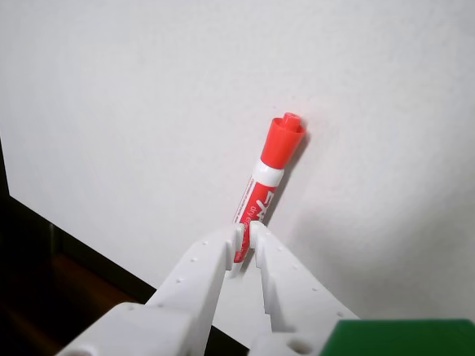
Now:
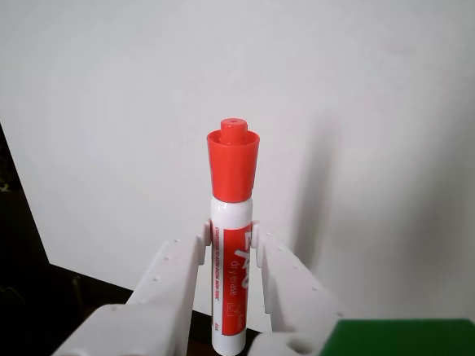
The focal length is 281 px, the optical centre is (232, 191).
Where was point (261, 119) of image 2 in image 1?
[281, 81]
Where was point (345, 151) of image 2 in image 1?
[373, 146]
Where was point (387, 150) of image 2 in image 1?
[426, 156]
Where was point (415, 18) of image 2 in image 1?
out of view
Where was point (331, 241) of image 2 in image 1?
[323, 250]
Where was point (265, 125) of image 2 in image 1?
[284, 89]
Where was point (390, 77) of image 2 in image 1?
[458, 63]
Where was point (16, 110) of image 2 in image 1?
[7, 12]
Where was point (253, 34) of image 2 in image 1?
out of view
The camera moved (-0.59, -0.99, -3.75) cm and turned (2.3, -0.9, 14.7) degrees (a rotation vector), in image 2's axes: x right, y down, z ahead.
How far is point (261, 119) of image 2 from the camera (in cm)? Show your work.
Same point in image 1: (281, 81)
Lens distortion: small
With the camera's turn undone = (281, 81) rotated by (-2.3, 0.9, -14.7) degrees = (257, 84)
Shift in y = 84 - 119 = -35 px
Pixels from centre = 84 - 191 = -107 px
Depth = (focal length * move down - pixels from centre * move ahead) / shift = (281 * (-0.99) - (-107) * (-3.75)) / (-35) = (-278.19 - 401.25) / (-35) = -679.44 / (-35) = 19.4 cm
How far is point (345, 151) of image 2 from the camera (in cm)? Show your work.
Same point in image 1: (373, 146)
Lens distortion: small
With the camera's turn undone = (373, 146) rotated by (-2.3, 0.9, -14.7) degrees = (363, 122)
Shift in y = 122 - 151 = -29 px
Pixels from centre = 122 - 191 = -69 px
Depth = (focal length * move down - pixels from centre * move ahead) / shift = (281 * (-0.99) - (-69) * (-3.75)) / (-29) = (-278.19 - 258.75) / (-29) = -536.94 / (-29) = 18.5 cm
